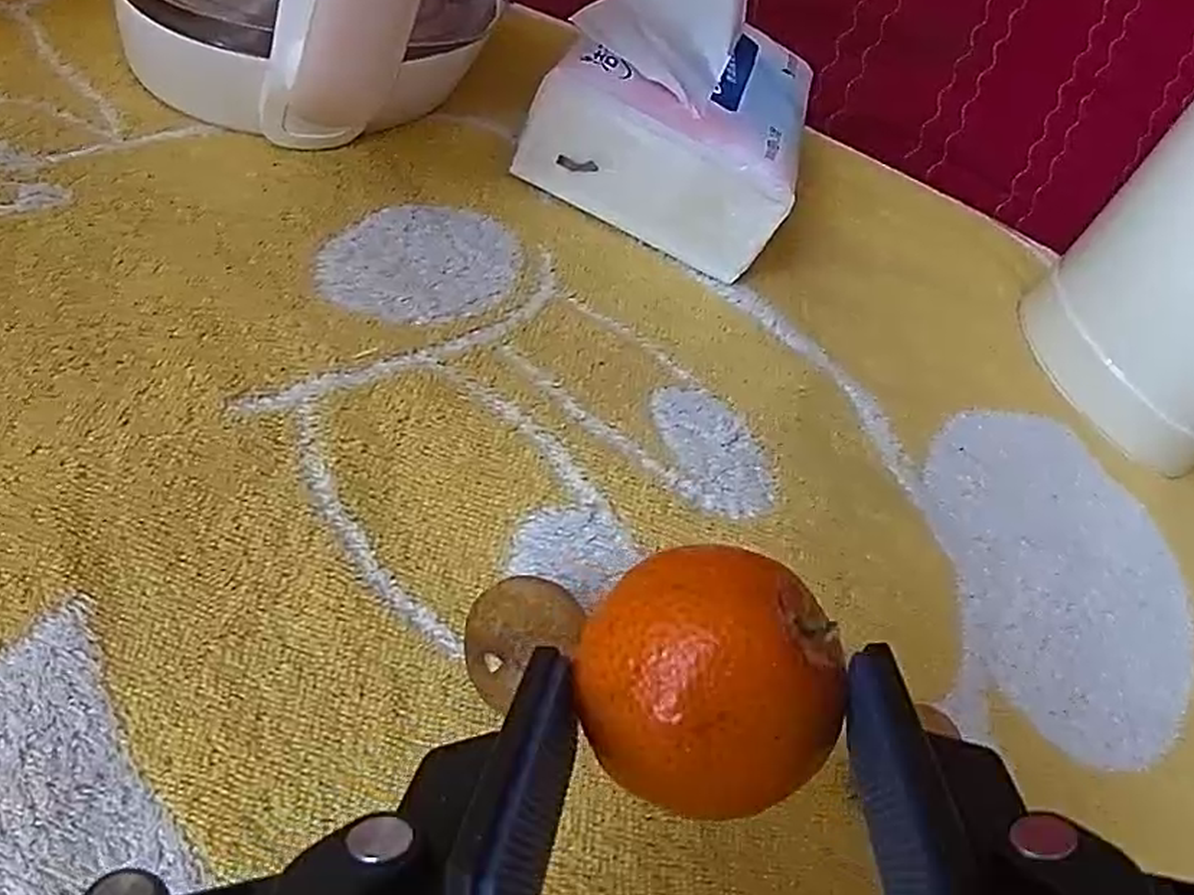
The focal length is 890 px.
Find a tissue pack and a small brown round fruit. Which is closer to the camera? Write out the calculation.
Tissue pack: pixel (675, 170), depth ≈ 28.1 cm
Small brown round fruit: pixel (515, 620), depth ≈ 16.2 cm
Compare the depths: 16.2 < 28.1
Closer to the camera: small brown round fruit
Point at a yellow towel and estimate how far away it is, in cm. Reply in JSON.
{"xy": [51, 470], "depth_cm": 14.6}
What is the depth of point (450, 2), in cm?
26.7
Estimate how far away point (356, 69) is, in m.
0.199
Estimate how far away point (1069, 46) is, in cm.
67.9
